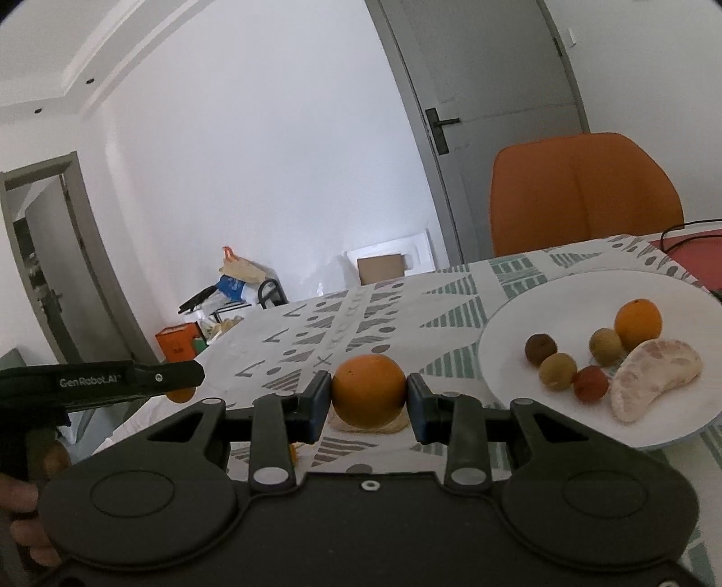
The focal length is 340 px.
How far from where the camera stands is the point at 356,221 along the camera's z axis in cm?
177.2

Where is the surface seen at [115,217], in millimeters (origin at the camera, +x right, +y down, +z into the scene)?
(-2086, -667, 2112)

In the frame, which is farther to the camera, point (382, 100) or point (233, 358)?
point (382, 100)

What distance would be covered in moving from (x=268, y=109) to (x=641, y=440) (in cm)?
199.4

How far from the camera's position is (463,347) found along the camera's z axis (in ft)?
0.99

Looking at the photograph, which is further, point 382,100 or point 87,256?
point 87,256

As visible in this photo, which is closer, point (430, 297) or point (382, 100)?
point (430, 297)

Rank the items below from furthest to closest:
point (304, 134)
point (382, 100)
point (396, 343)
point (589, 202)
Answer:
point (304, 134) > point (382, 100) > point (589, 202) > point (396, 343)

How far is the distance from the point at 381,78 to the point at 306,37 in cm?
50.5

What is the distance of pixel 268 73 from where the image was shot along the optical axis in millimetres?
1508

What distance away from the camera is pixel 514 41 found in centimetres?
117.4

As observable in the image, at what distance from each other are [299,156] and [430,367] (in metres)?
1.69

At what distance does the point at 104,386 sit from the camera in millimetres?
127

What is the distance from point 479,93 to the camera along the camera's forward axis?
1.34 meters

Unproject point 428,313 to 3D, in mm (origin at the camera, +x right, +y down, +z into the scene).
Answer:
(67, 16, 387)

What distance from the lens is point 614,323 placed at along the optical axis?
0.706 feet

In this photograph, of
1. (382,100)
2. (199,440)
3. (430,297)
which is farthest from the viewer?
(382,100)

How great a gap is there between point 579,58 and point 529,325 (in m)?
1.59

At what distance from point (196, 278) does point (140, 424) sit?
209.1 centimetres

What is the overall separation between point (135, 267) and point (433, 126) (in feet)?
8.07

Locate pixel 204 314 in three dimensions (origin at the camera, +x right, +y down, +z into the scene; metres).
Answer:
(-1.063, 0.092, 1.963)

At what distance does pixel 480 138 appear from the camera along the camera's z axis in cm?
143.7

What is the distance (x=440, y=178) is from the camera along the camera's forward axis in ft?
5.14
